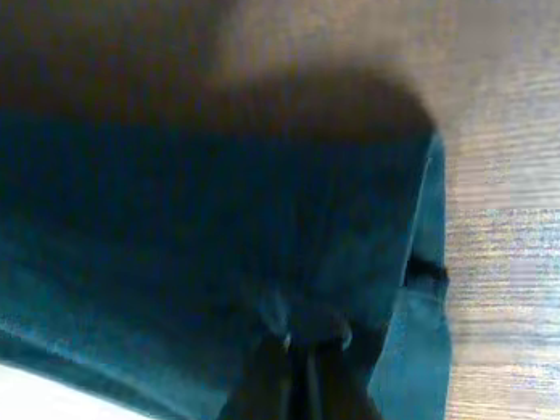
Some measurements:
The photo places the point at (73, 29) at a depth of 18.0cm.
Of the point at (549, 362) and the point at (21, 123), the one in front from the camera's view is the point at (549, 362).
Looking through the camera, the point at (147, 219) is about 19.8cm away.
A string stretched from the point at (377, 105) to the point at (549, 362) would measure 10.2cm.
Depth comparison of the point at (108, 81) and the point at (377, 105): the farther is the point at (108, 81).
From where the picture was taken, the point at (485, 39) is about 13.1cm away.
